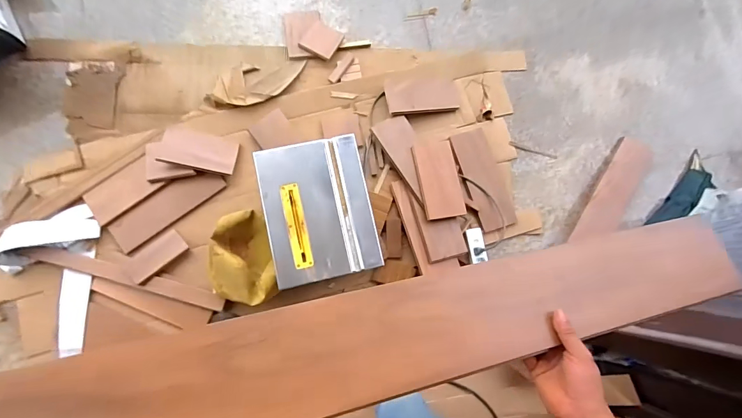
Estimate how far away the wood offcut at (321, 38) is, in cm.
142.8
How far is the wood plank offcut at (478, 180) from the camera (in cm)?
142.0
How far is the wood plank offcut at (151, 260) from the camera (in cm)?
127.4
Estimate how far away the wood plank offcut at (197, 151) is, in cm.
131.2
